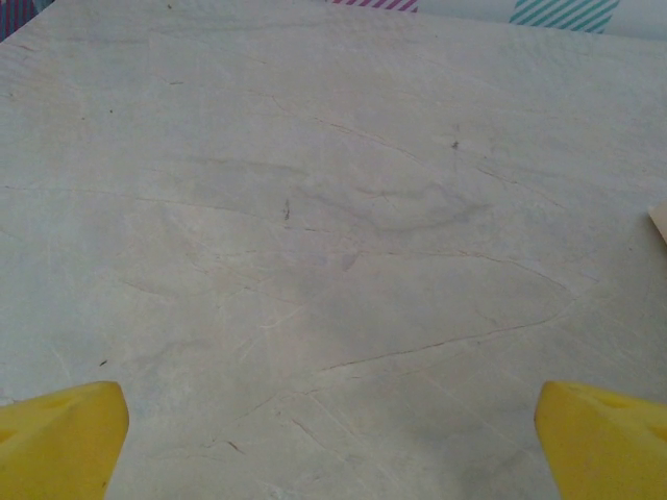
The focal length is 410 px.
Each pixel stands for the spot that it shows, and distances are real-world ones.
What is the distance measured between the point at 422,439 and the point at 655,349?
10.9 cm

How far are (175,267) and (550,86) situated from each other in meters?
0.289

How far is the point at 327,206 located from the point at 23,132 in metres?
0.176

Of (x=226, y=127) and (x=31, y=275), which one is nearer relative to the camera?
(x=31, y=275)

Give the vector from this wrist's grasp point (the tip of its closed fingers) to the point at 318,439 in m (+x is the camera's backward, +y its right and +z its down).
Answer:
(-0.045, -0.004, 0.028)

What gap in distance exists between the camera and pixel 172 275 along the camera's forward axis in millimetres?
175

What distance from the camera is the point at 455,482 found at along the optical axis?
13.2 centimetres

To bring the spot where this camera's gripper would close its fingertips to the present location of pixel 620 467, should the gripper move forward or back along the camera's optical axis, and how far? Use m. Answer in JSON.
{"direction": "back", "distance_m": 0.025}

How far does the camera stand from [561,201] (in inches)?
8.71

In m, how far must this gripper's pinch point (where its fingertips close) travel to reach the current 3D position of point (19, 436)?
0.058

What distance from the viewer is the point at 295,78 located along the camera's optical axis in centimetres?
28.0

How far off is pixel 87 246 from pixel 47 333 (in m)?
0.043

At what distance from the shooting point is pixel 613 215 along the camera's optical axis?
0.711 feet

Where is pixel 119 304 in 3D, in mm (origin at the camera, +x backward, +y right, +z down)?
(-164, -84, 22)

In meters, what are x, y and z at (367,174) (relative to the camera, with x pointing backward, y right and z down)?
(-0.223, 0.022, -0.042)

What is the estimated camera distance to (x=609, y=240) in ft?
0.674

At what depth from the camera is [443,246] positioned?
19.5 centimetres

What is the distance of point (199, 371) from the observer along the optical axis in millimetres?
149

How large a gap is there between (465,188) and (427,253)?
54 mm

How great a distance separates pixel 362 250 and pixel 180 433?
105mm

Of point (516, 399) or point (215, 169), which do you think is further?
point (215, 169)

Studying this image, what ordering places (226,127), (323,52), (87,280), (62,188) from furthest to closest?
1. (323,52)
2. (226,127)
3. (62,188)
4. (87,280)

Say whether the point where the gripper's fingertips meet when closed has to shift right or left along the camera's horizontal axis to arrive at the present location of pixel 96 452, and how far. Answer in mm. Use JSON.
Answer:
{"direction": "left", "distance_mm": 48}

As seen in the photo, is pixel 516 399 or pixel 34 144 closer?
pixel 516 399

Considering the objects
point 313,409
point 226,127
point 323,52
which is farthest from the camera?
point 323,52

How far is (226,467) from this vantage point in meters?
0.131

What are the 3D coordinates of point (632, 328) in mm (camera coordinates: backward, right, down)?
(-174, 131, 33)
